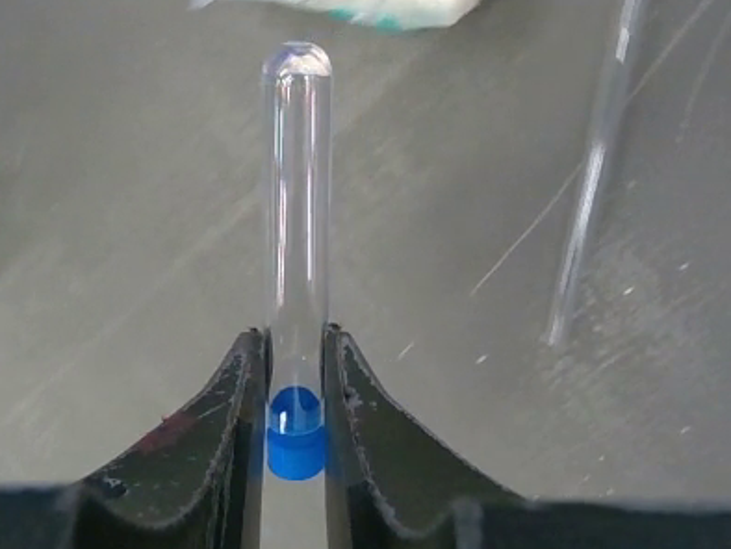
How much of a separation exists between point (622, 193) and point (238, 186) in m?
0.117

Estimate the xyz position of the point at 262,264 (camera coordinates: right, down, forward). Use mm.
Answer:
(-34, -3, 239)

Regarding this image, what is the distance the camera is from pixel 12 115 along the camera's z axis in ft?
0.794

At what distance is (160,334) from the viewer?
9.99 inches

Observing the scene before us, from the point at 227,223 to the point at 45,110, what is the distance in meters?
0.075

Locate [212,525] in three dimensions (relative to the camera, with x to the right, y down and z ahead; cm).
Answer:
(-1.3, 2.1, 6.1)

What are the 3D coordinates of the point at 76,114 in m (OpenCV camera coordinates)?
(-0.097, -0.054, 0.237)

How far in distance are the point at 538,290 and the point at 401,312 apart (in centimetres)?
4.3

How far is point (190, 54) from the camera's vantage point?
225 mm

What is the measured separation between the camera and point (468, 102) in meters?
0.213

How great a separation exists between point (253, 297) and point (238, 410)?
0.479 ft

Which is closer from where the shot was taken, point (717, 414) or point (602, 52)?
point (602, 52)

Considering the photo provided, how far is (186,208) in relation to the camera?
23.9 centimetres

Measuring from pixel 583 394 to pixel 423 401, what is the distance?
1.96 inches

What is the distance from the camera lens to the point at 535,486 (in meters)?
0.242

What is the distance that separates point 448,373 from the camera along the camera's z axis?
23.7 centimetres

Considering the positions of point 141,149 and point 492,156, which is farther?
point 141,149

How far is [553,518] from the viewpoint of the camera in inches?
1.35

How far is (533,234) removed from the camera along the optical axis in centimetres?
22.0

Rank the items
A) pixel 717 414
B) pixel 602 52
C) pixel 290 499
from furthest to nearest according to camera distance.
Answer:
pixel 290 499
pixel 717 414
pixel 602 52

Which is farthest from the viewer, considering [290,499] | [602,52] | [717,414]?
[290,499]

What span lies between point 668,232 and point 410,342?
0.083 meters
